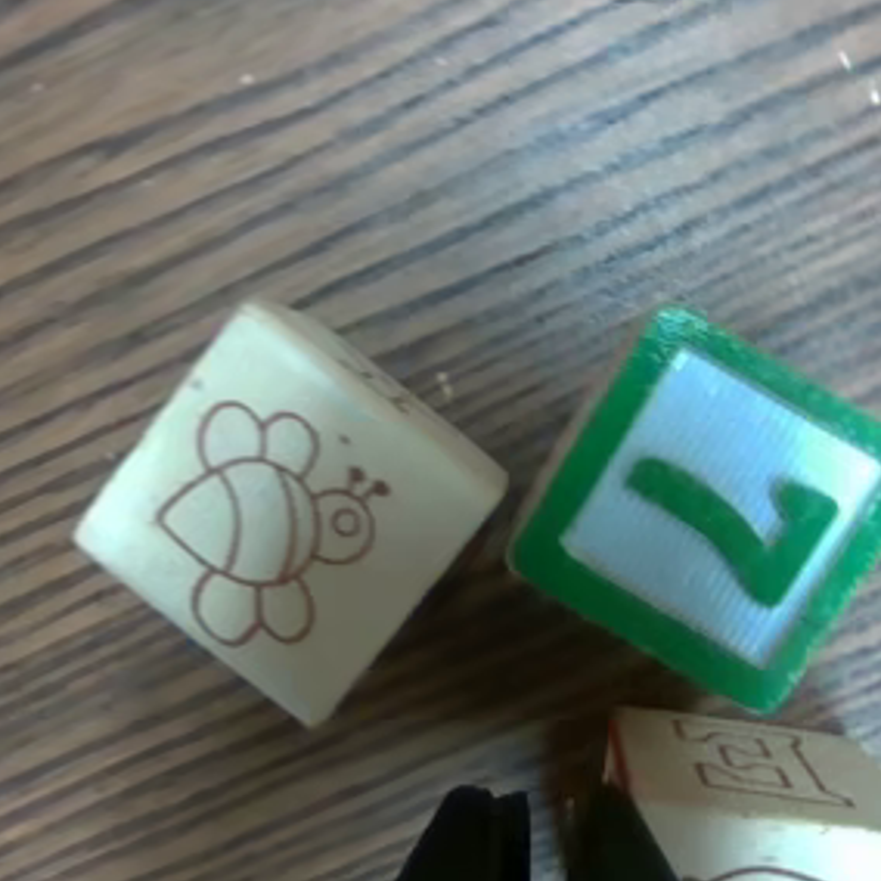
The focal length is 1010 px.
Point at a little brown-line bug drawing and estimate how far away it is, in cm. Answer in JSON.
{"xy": [249, 519], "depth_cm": 9.5}
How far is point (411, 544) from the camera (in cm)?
9.5
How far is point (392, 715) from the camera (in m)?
0.127
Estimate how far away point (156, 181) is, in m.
0.122
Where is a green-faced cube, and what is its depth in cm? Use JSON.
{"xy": [727, 494], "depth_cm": 9.4}
